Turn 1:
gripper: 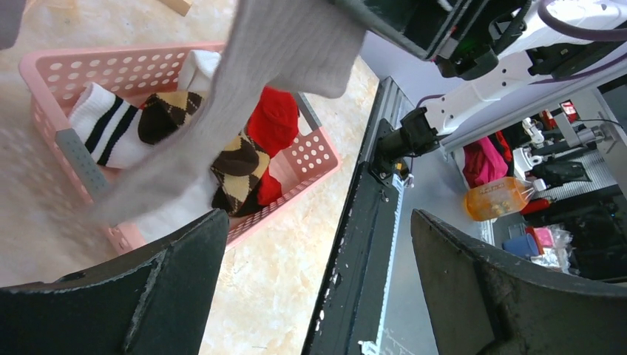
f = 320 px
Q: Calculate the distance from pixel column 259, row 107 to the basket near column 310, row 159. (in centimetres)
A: Around 13.0 centimetres.
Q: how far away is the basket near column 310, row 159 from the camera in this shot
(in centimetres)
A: Maybe 47.8 centimetres.
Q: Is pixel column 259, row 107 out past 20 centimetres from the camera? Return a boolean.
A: True
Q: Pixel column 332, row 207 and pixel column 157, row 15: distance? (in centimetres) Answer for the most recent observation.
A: About 38.2 centimetres apart.
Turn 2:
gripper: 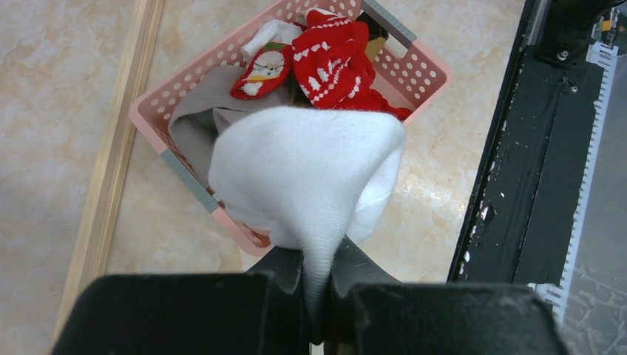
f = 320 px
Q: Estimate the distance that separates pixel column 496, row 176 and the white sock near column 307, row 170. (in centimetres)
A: Straight line: 40.3 centimetres.
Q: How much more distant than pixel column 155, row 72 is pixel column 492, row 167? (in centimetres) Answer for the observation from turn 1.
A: Looks like 61.8 centimetres.
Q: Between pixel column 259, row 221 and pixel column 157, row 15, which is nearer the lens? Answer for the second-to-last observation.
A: Looks like pixel column 259, row 221.
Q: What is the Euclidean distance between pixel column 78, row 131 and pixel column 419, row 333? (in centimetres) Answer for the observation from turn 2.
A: Straight line: 49.0 centimetres.
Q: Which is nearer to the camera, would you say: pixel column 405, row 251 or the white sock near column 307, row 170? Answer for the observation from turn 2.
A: The white sock near column 307, row 170 sits closer.
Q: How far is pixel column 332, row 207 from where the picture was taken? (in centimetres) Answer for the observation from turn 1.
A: About 54.1 centimetres from the camera.
